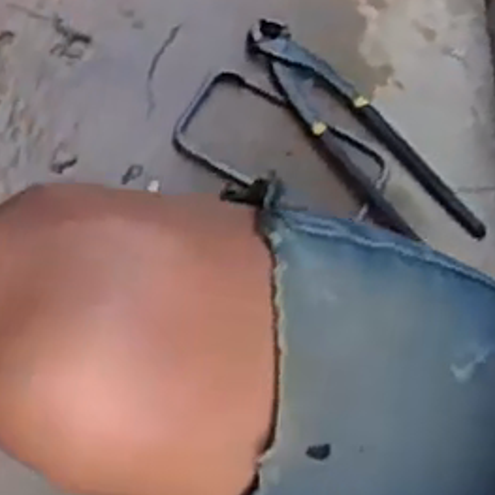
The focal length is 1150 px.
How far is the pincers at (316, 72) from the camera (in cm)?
80.3
